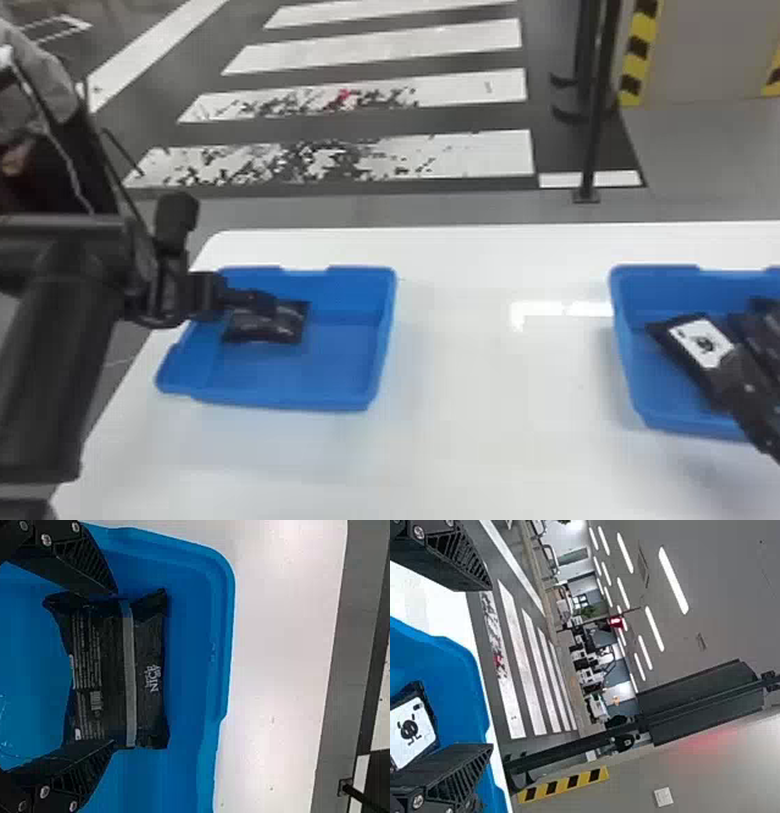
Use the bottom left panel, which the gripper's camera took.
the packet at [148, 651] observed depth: 206 millimeters
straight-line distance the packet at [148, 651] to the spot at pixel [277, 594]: 160 millimeters
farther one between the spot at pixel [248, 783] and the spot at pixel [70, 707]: the spot at pixel [248, 783]
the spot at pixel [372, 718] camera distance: 1461 millimeters
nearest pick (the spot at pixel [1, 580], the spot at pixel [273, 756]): the spot at pixel [1, 580]
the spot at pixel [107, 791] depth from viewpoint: 252 millimeters
